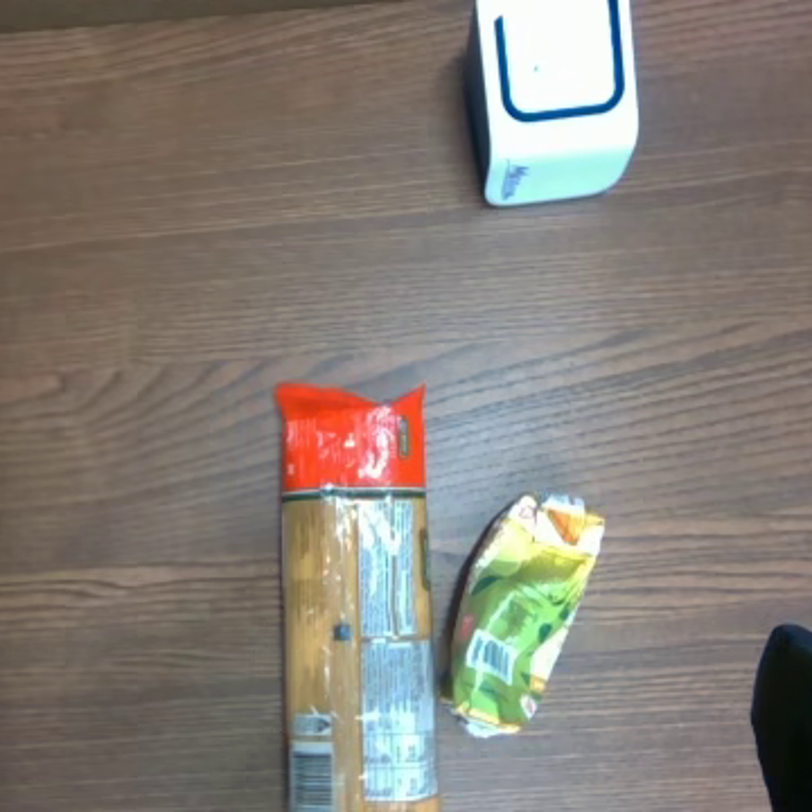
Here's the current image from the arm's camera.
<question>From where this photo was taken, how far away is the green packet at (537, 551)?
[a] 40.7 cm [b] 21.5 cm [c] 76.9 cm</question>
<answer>a</answer>
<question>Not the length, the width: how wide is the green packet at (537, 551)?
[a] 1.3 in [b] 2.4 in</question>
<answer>b</answer>
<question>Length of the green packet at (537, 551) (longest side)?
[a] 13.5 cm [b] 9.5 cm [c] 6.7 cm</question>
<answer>a</answer>
